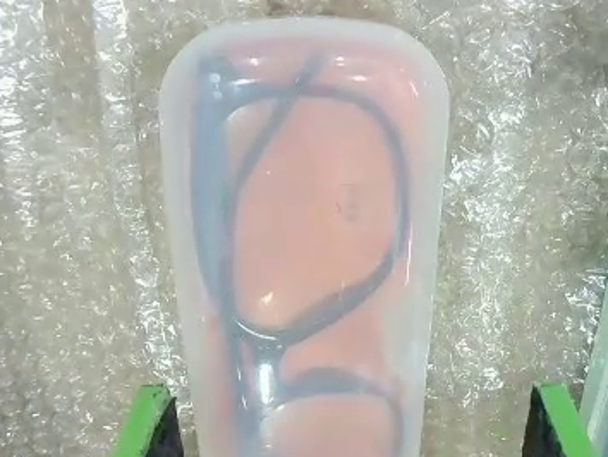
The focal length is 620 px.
* **range the surface at column 95, row 298 to the surface at column 62, row 341:** 2.1 cm
* **range delta the surface at column 141, row 289 minus the surface at column 543, row 140:** 2.9 cm
* **more distant: the surface at column 95, row 298 or the surface at column 165, row 48:** The surface at column 95, row 298
